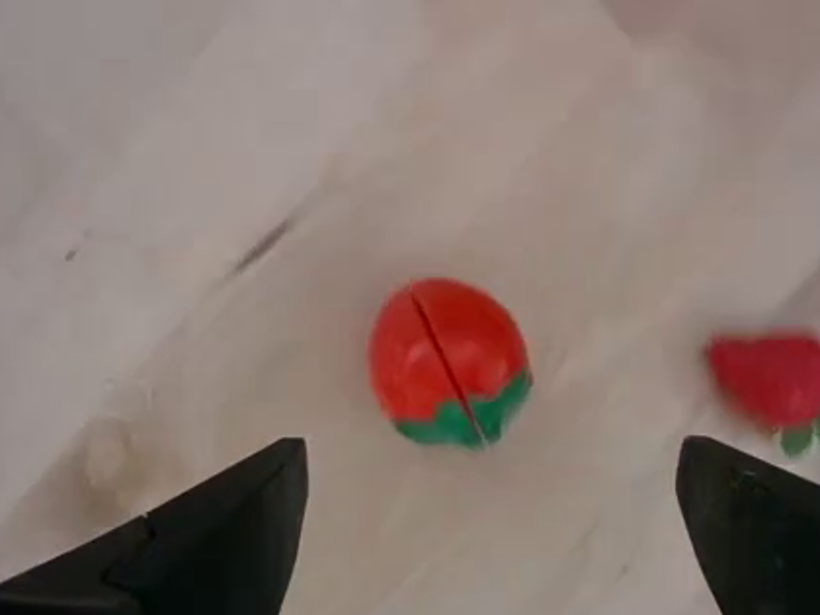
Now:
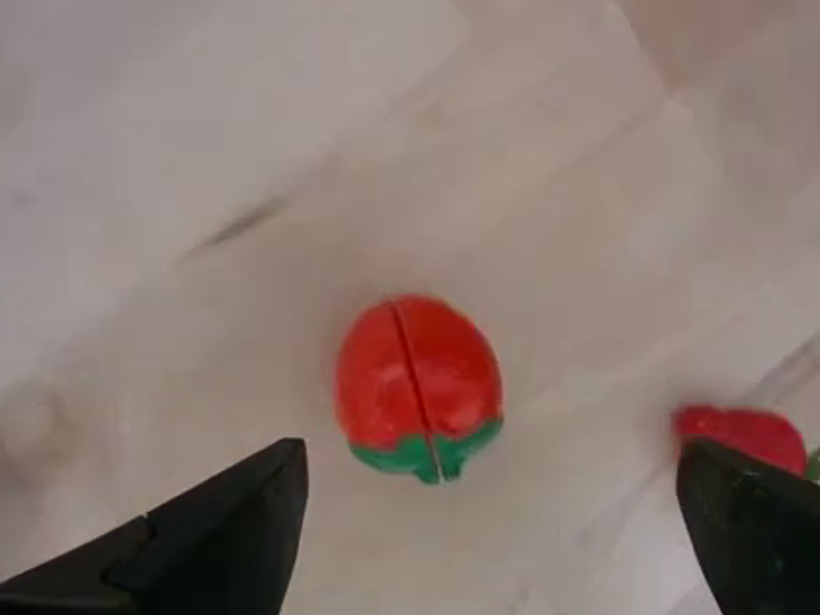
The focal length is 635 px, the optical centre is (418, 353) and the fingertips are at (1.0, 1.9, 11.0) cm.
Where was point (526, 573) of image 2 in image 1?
[587, 524]
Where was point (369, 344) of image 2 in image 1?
[395, 329]
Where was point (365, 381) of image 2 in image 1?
[397, 363]
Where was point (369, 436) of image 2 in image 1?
[409, 412]
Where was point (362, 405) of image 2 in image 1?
[397, 385]
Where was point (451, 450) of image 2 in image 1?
[488, 413]
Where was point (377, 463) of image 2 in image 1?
[420, 436]
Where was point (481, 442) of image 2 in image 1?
[515, 402]
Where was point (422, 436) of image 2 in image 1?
[458, 405]
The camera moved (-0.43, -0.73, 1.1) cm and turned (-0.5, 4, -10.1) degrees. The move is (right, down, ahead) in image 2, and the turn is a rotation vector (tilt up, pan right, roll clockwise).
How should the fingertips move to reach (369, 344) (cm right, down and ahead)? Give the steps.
Match in image 1: (395, 329)
Lens distortion: small
With the camera's turn undone = (395, 329) rotated by (0.5, -4, 10.1) degrees = (356, 316)
Shift in y = 316 − 344 = -28 px
Pixels from centre = 316 − 353 = -37 px
Depth = (focal length × move down − pixels from centre × move ahead) ÷ shift = (635 × (-0.73) − (-37) × 1.1) ÷ (-28) = (-463.55 − (-40.7)) ÷ (-28) = -422.85 ÷ (-28) = 15.1 cm
Right of the camera = (x − centre x) × depth ÷ focal length = (369 − 418) × 15.1 ÷ 635 = -1.2 cm
Down from the camera = (y − centre y) × depth ÷ focal length = (344 − 353) × 15.1 ÷ 635 = -0.2 cm
Offset = (right, down, depth) − fingertips = (-1.2, -0.2, 15.1) − (1.0, 1.9, 11.0) = (-2.2, -2.1, 4.1) cm
Between the fingers? no
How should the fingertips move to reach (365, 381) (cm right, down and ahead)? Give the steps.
Match in image 1: (397, 363)
Lens distortion: small
With the camera's turn undone = (397, 363) rotated by (0.5, -4, 10.1) degrees = (352, 350)
Shift in y = 350 − 381 = -31 px
Pixels from centre = 350 − 353 = -3 px
Depth = (focal length × move down − pixels from centre × move ahead) ÷ shift = (635 × (-0.73) − (-3) × 1.1) ÷ (-31) = (-463.55 − (-3.3)) ÷ (-31) = -460.25 ÷ (-31) = 14.8 cm
Right of the camera = (x − centre x) × depth ÷ focal length = (365 − 418) × 14.8 ÷ 635 = -1.2 cm
Down from the camera = (y − centre y) × depth ÷ focal length = (381 − 353) × 14.8 ÷ 635 = 0.7 cm
Offset = (right, down, depth) − fingertips = (-1.2, 0.7, 14.8) − (1.0, 1.9, 11.0) = (-2.2, -1.2, 3.8) cm
Between the fingers? no
